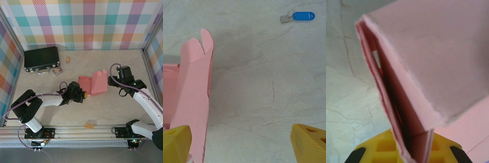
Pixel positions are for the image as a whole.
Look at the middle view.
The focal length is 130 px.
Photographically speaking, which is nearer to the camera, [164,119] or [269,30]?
[164,119]

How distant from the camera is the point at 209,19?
0.344 m

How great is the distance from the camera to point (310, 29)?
303mm

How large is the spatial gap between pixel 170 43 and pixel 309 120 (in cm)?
37.0

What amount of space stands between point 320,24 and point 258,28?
0.453 feet

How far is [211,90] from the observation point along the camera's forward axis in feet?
0.965

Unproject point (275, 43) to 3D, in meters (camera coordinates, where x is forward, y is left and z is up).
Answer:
(0.304, -0.069, 0.086)

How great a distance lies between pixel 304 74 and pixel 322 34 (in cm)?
10.0

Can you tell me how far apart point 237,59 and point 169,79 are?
164 mm

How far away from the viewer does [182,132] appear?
80mm

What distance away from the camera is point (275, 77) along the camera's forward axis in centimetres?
28.5

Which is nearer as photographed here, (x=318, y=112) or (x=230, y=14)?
(x=318, y=112)

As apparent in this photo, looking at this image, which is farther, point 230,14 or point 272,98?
point 230,14

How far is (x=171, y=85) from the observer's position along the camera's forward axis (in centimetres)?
29.5

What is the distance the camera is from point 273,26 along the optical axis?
316 millimetres

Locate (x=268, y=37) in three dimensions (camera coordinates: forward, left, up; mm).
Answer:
(310, -55, 101)

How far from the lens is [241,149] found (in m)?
0.257
